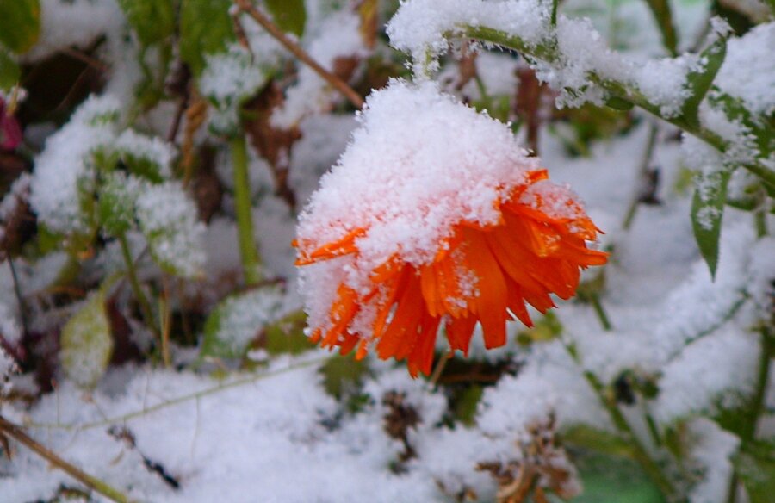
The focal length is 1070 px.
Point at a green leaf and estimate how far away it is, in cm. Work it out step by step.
Location: (709, 214)
Opposite edges: (711, 276), (713, 171)
Size in pixels = √((713 - 711)² + (276 - 171)²) = 105 px
Physical size ≈ 2.0 cm
Distance from the camera = focal length · physical size / size in pixels = 1070 · 2.0 / 105 = 20.4 cm
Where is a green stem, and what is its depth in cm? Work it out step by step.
Location: (244, 212)
Opposite edges: (237, 136), (252, 284)
Size in pixels = √((252 - 237)² + (284 - 136)²) = 149 px
Physical size ≈ 4.0 cm
Distance from the camera = focal length · physical size / size in pixels = 1070 · 4.0 / 149 = 28.7 cm
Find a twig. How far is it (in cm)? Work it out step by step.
Location: (177, 400)
Opposite edges: (27, 426), (327, 357)
Size in pixels = √((327 - 27)² + (426 - 357)²) = 308 px
Physical size ≈ 6.9 cm
Distance from the camera = focal length · physical size / size in pixels = 1070 · 6.9 / 308 = 24.0 cm
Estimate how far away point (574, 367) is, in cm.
28.1
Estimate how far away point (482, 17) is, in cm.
18.1
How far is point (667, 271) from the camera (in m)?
0.33
